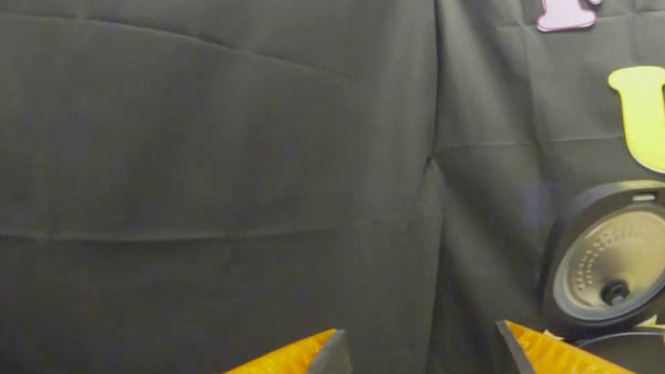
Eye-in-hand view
Q1. Given 60in, is the surface at x=504, y=259 nearer the camera than that? (Y/N)
A1. Y

Q2. Looking at this photo, what's the depth of the surface at x=130, y=180?
A2. 22.0in

Q3. The surface at x=457, y=101 and the surface at x=249, y=72: which of them is farther from the lens?
A3. the surface at x=457, y=101

